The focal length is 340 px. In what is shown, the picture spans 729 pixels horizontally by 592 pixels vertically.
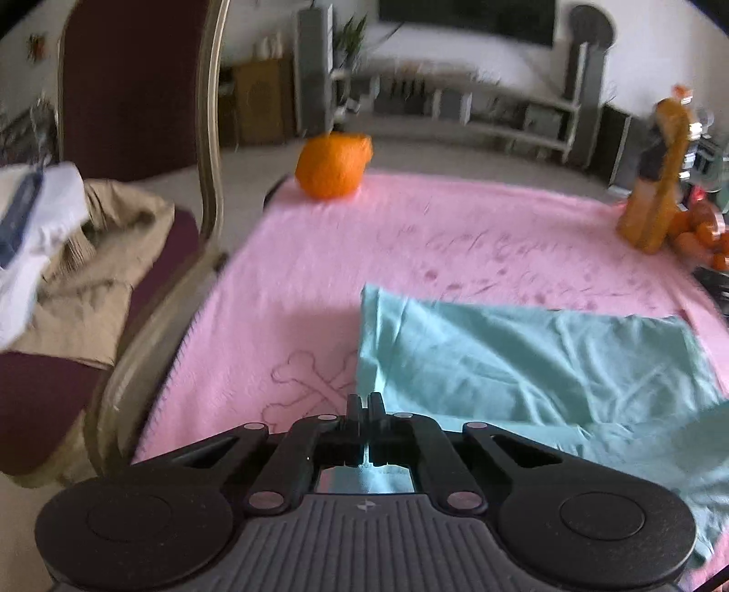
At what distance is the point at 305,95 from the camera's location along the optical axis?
6.016ft

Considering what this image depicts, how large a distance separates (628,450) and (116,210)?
0.516 meters

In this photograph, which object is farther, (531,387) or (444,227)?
(444,227)

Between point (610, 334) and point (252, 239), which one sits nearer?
point (610, 334)

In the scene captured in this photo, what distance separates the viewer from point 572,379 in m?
0.232

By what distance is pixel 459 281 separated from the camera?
0.329 m

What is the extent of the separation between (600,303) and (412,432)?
0.333 meters

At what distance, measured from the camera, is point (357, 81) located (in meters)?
1.828

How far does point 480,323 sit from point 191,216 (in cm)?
35.0

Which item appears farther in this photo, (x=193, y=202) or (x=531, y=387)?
(x=193, y=202)

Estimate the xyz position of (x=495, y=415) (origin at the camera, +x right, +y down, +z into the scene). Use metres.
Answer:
(0.086, 0.063, 0.210)

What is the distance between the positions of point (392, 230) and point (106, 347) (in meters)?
0.329

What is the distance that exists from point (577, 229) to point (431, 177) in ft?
0.834

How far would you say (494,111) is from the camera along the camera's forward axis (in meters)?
1.882

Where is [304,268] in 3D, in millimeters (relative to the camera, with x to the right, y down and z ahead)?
(-65, -54, 340)

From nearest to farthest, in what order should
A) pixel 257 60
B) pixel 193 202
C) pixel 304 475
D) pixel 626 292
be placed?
pixel 304 475
pixel 626 292
pixel 193 202
pixel 257 60

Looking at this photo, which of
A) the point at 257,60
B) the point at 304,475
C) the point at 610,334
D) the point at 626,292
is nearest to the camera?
the point at 304,475

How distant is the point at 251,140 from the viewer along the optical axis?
1930 mm

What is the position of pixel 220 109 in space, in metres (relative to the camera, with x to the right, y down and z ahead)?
(-0.980, -1.408, 1.780)

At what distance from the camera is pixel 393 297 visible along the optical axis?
272 mm

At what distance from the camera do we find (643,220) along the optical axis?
1.246 feet

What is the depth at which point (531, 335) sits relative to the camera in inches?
10.51

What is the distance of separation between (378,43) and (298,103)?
27.11 inches
